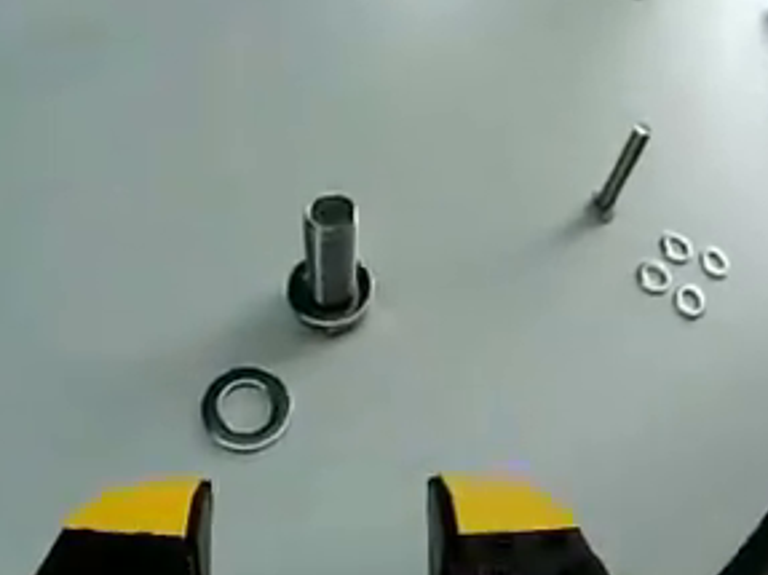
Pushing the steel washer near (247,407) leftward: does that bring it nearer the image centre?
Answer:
no
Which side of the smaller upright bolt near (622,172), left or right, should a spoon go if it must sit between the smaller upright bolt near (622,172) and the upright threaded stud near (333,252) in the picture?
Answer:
left
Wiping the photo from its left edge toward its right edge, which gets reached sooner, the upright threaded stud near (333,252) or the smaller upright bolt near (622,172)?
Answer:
the upright threaded stud
